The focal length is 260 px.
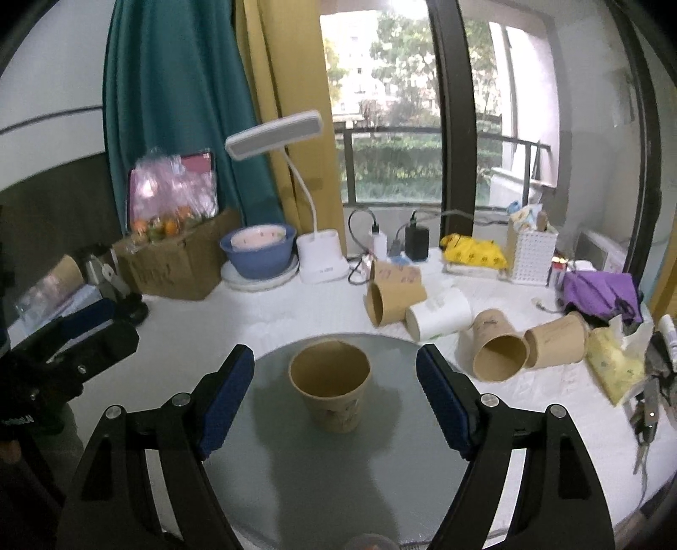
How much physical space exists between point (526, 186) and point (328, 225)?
2.060m

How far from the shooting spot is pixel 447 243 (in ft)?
1.736

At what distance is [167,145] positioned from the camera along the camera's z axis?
521mm

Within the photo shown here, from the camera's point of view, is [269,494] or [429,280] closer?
[269,494]

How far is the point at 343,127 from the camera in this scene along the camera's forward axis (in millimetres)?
564

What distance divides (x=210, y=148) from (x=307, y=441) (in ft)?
2.102

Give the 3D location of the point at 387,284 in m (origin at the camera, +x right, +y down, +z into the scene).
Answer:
(0.076, 0.013, 0.378)

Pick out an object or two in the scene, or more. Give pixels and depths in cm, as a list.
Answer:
- white table (296,313): 44.0 cm
- blue bowl (258,254): 47.5 cm
- white basket (531,256): 40.7 cm
- brown cup (330,387): 25.8 cm
- cardboard box (178,262): 43.6 cm
- white desk lamp (322,254): 54.7 cm

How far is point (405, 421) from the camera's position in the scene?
0.241 m

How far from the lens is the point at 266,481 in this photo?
0.186 meters

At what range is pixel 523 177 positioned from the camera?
1665 millimetres

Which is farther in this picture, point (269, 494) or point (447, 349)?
point (447, 349)

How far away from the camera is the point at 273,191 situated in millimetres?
541

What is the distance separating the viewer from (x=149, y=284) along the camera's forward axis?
1.597ft

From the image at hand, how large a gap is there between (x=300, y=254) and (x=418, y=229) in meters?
0.252

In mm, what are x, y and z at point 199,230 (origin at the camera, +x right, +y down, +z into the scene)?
(-271, -91, 465)

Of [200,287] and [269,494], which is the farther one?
[200,287]

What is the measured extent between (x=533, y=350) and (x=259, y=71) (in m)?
0.637
